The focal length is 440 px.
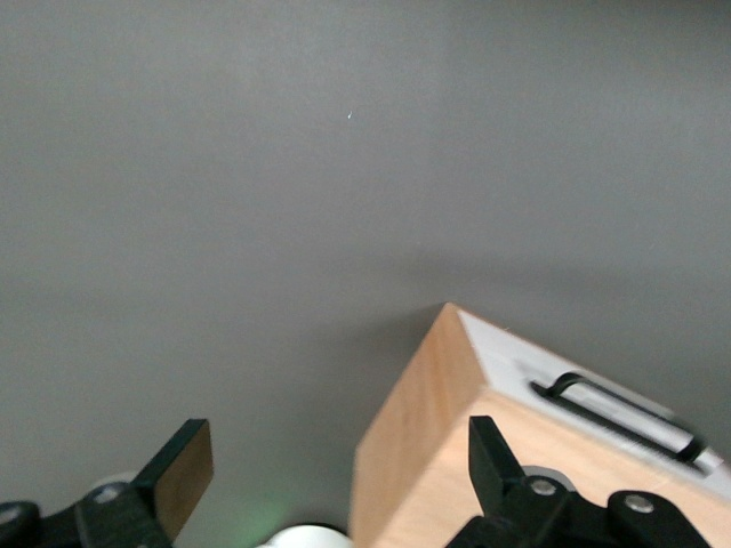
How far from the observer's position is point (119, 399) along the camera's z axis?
62.8 cm

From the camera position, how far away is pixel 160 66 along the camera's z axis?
49.3 centimetres

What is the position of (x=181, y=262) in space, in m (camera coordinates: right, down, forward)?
(-0.240, -0.022, 0.563)

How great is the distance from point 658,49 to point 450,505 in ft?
1.694

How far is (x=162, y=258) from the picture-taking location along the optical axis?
0.562 m

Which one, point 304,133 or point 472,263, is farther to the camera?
point 472,263

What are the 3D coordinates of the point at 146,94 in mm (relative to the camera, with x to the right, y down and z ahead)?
(-255, -212, 503)

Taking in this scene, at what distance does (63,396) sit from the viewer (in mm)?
630

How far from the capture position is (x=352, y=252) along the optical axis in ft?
1.813

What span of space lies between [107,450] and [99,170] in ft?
1.353

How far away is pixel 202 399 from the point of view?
24.55 inches

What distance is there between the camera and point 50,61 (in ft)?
1.624

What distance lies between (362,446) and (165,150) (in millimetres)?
464

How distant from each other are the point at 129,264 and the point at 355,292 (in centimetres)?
29.3

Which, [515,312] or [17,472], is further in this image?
[17,472]

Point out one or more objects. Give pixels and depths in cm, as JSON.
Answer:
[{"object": "cabinet", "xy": [457, 458], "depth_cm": 38.1}]

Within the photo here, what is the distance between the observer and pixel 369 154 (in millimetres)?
516

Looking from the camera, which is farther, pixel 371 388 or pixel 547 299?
pixel 371 388
